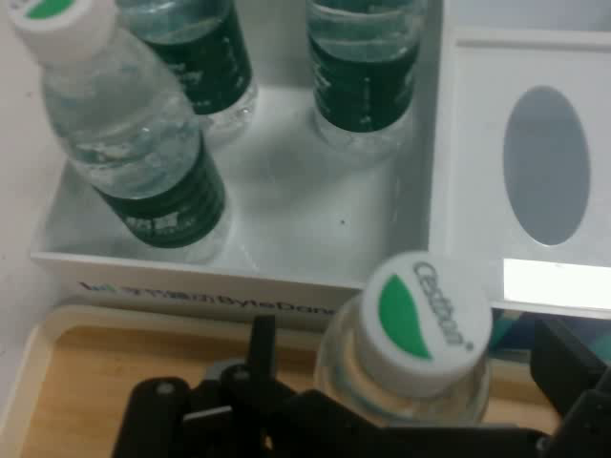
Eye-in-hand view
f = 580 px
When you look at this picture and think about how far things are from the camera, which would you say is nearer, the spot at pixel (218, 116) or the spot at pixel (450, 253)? the spot at pixel (450, 253)
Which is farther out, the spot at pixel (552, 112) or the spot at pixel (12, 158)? the spot at pixel (12, 158)
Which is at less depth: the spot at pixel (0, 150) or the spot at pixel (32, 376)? the spot at pixel (32, 376)
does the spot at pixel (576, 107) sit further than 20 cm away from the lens yep
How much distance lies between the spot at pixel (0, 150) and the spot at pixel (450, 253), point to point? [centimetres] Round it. 32 cm
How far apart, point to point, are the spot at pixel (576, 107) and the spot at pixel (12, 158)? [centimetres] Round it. 36 cm
